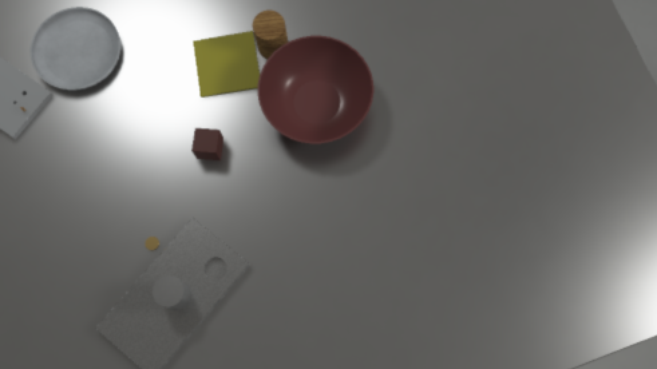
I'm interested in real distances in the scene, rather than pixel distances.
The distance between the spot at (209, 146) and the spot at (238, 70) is 146 mm.
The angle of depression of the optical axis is 74 degrees.
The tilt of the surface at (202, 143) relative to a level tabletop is 1 degree.
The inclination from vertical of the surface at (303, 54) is 34 degrees.
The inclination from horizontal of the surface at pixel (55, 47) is 0 degrees.
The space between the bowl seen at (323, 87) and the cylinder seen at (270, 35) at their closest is 9 mm.
